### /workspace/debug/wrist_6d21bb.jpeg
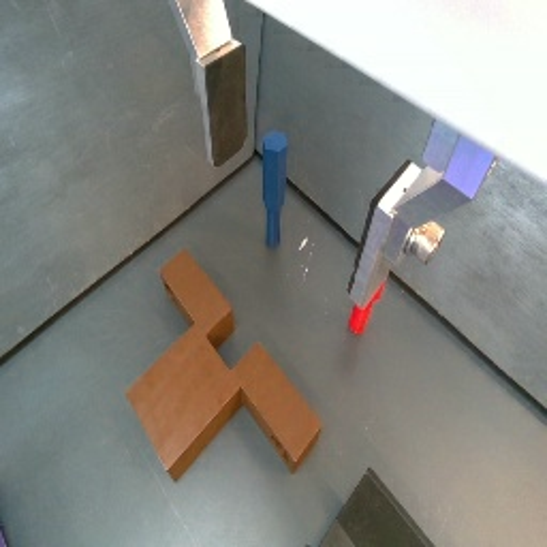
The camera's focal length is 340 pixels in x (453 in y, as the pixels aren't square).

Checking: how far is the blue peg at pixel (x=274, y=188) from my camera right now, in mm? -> It's about 316 mm away.
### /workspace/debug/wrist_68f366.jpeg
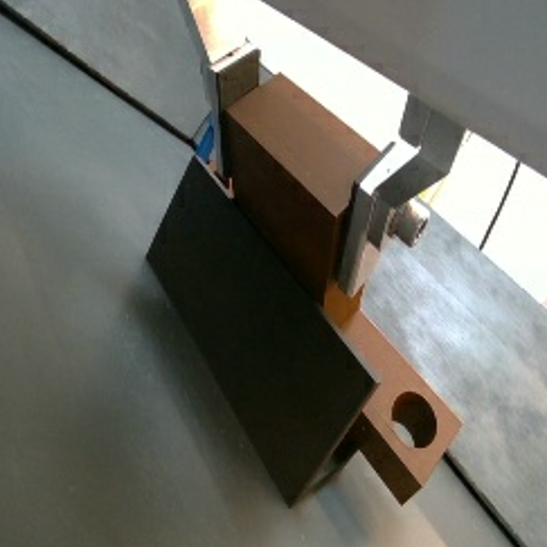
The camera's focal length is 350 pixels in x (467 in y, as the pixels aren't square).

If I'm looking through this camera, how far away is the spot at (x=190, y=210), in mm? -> Approximately 172 mm.
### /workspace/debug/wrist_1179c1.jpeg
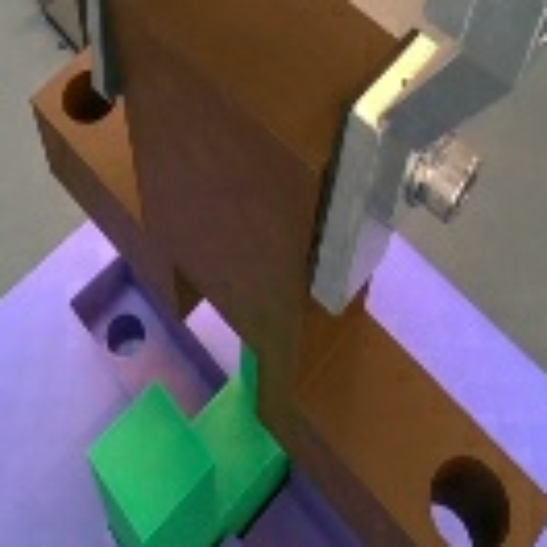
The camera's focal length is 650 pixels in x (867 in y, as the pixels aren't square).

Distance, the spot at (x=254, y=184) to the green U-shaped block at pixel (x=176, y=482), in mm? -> ~91 mm
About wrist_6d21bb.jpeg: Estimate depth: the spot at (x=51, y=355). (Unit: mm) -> Estimated at 308 mm.
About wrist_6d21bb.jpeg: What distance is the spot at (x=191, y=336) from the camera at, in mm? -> I'd say 284 mm.
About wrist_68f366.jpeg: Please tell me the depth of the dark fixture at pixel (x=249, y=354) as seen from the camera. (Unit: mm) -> About 146 mm.
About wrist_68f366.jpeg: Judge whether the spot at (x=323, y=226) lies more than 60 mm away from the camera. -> Yes.
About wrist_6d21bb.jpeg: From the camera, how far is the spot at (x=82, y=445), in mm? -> Approximately 272 mm.
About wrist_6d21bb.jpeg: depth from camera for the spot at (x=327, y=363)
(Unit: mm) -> Estimated at 306 mm.
